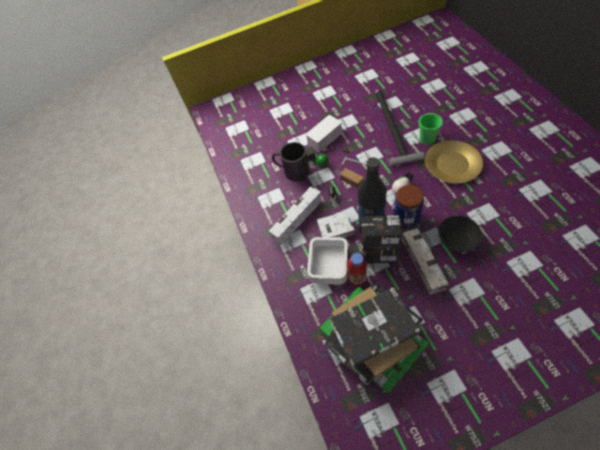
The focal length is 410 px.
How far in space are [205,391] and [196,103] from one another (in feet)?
4.240

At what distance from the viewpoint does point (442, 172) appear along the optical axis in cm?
128.1

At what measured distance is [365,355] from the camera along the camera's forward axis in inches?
36.67

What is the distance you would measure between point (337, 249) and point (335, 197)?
0.173 m

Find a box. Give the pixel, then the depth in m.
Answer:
(295, 216), 1.215 m

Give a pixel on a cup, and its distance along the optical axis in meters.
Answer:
(429, 122), 1.335 meters

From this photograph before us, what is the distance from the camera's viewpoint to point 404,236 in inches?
45.15

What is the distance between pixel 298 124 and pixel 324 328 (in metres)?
0.769

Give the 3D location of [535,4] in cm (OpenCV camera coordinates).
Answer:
(75.7, -70.9, 130.9)

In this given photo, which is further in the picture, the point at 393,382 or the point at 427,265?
the point at 427,265

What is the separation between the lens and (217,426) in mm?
1820

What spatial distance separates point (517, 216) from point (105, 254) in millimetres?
2152

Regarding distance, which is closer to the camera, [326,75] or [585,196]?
[585,196]

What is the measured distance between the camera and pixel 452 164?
4.236ft

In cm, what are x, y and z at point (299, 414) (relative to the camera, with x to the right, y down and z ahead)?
(-0.2, 83.8, 179.8)

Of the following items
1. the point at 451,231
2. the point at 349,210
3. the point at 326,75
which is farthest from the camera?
the point at 326,75

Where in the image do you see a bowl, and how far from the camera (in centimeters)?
(459, 233), 116.2 centimeters

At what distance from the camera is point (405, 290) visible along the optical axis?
3.613ft

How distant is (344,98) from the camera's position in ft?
4.978

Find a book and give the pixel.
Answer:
[366, 334]

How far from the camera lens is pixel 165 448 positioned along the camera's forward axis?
5.906ft
